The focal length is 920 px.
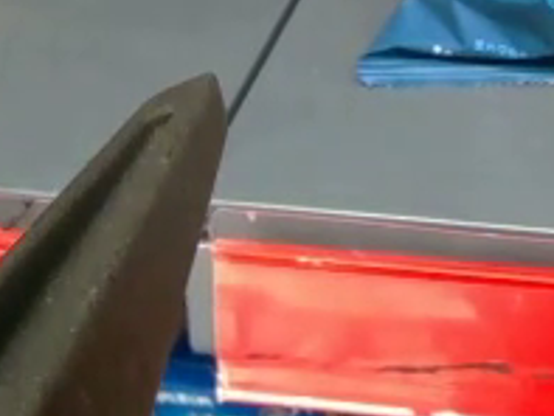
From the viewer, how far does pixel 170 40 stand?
11.34 inches

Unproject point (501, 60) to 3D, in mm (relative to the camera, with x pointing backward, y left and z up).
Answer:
(-245, -61, 40)

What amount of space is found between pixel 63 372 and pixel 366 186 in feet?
0.476

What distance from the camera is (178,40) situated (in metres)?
0.287

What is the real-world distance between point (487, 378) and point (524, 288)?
2.5 cm

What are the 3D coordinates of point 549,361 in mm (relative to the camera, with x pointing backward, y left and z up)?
(-204, -61, -35)

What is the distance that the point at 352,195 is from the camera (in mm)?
220

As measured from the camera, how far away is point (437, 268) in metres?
0.207

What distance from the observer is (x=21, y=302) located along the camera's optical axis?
0.091 meters

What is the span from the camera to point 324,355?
8.87 inches

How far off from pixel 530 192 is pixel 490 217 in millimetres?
13

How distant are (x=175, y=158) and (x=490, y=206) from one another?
11.6 cm

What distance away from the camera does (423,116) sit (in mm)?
238

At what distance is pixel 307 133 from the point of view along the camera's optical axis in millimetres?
242

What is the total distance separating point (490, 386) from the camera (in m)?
0.212

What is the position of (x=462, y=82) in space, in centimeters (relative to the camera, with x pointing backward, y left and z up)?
(-24.6, -5.0, 3.4)
